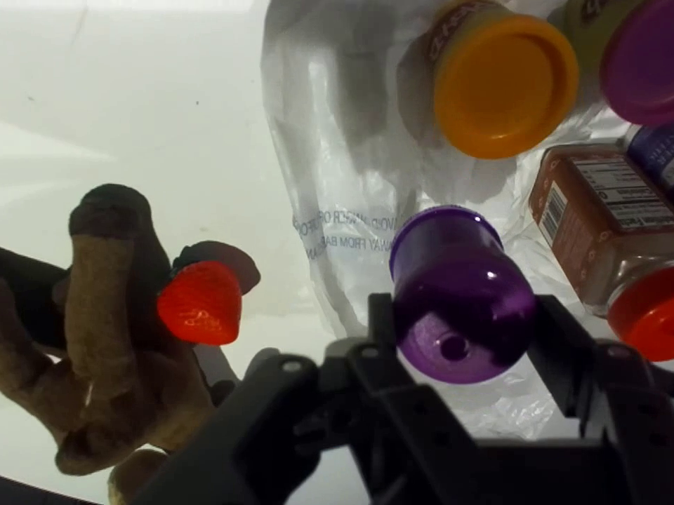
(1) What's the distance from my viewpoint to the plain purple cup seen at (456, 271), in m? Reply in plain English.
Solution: The plain purple cup seen at (456, 271) has a depth from the camera of 0.152 meters.
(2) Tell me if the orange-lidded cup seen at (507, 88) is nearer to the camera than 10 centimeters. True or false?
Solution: False.
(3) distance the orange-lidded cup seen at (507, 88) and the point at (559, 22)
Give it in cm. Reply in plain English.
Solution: The 3D distance between the orange-lidded cup seen at (507, 88) and the point at (559, 22) comes to 6.1 centimeters.
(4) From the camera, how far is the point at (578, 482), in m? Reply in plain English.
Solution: The depth of the point at (578, 482) is 0.084 meters.
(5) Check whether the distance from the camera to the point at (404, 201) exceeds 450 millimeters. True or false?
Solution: False.
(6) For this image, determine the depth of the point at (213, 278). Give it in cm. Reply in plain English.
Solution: The depth of the point at (213, 278) is 27.2 centimeters.
